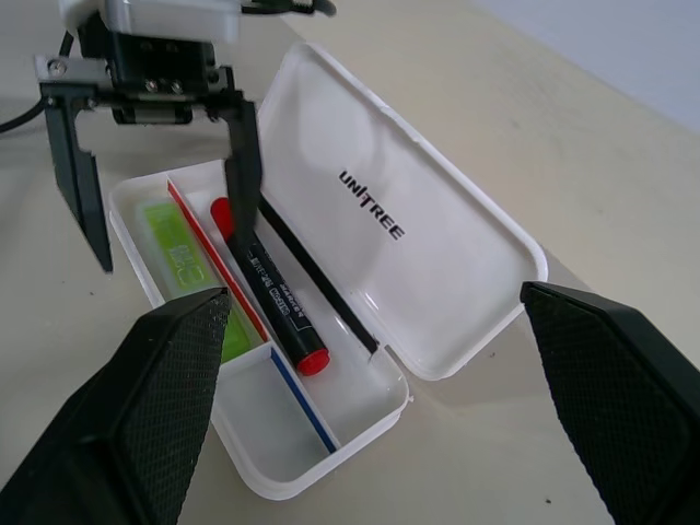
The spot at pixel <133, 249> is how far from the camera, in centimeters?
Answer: I'd say 23.3 centimeters.
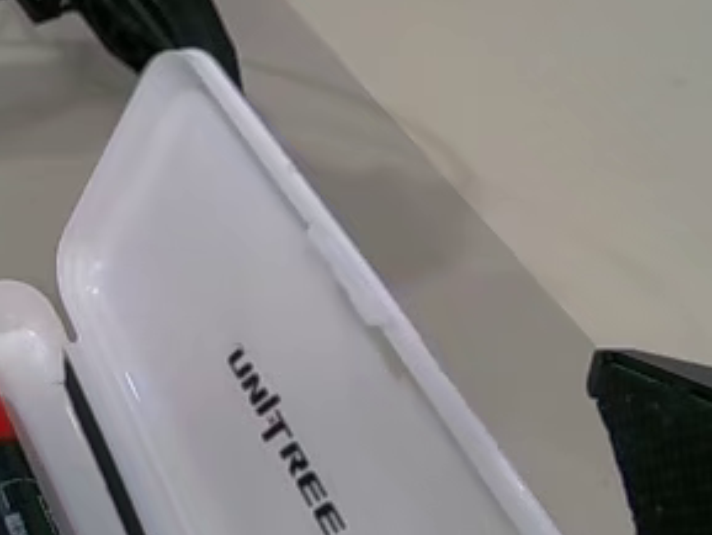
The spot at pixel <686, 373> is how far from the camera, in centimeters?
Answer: I'd say 9.5 centimeters.
